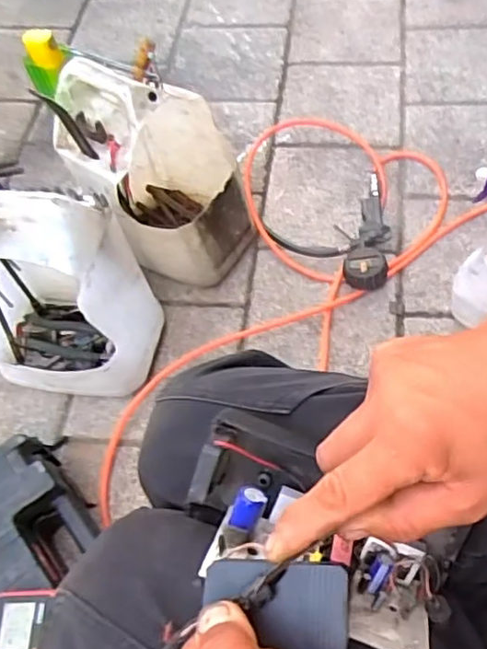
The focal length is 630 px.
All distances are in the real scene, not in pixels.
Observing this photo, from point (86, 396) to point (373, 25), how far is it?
1.013m

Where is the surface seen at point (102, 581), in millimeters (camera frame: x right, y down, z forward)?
(-79, 150, 368)

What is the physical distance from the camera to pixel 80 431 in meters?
0.954

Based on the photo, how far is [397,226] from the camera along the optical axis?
1.071 m

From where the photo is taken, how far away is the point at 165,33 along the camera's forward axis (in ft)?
4.674

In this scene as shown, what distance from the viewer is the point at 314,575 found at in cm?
31.9

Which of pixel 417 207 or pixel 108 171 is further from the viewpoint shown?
pixel 417 207

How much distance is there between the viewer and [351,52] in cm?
134.2

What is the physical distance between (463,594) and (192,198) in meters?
0.914

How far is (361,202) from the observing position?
43.62 inches

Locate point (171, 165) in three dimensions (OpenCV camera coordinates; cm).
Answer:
(-11.3, -26.9, 112.0)

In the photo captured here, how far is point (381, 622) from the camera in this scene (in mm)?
357

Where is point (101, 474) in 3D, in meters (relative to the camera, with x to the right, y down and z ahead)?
(-0.195, 0.217, 0.919)

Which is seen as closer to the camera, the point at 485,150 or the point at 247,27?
the point at 485,150

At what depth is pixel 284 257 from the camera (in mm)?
1068

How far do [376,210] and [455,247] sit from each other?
0.149 m

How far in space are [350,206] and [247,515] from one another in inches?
32.66

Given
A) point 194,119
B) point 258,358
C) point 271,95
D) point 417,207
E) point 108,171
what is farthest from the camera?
point 271,95

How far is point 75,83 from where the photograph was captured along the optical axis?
2.869ft

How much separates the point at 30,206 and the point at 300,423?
0.462m

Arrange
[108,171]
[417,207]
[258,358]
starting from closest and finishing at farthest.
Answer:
[258,358], [108,171], [417,207]

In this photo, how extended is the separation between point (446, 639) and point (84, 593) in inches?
8.50

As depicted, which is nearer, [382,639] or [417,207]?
[382,639]
